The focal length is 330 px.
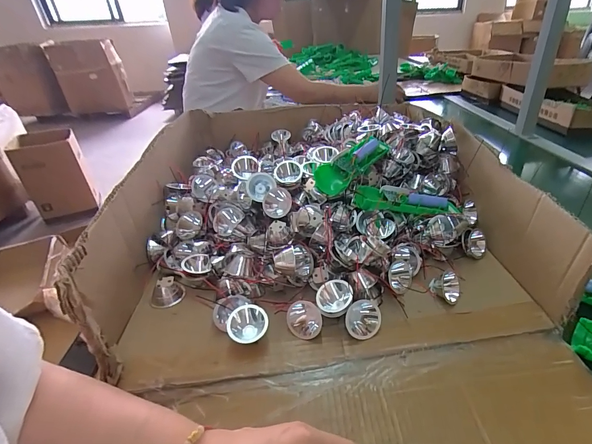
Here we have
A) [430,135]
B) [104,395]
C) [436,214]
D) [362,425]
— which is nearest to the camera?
[104,395]

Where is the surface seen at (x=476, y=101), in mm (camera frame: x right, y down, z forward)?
(612, -409, 1065)

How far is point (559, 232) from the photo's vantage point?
13.05 inches

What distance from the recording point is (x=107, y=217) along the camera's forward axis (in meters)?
0.405

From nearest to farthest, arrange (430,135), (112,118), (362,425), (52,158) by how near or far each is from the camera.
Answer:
(362,425) < (430,135) < (52,158) < (112,118)

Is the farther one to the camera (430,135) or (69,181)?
(69,181)

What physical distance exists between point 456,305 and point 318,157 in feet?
0.992

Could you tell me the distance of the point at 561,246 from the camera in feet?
1.080

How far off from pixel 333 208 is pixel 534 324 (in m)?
0.286

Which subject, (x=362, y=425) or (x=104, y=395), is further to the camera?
(x=362, y=425)

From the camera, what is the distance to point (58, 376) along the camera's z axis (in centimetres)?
28.2

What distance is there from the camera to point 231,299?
390mm

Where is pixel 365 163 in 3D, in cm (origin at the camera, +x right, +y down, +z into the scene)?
(10.5, -8.8, 48.7)

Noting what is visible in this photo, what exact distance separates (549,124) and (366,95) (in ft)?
1.562

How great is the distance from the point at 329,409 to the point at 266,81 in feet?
2.663

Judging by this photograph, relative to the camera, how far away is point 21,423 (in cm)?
25.6

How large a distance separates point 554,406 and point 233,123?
2.140ft

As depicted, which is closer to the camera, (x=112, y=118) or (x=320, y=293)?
(x=320, y=293)

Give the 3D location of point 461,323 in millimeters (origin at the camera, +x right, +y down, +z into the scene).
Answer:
(195, 119, 370)

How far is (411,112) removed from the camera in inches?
25.56

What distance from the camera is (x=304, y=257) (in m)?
0.436

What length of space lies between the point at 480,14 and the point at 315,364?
2369mm

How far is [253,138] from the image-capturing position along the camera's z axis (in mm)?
694
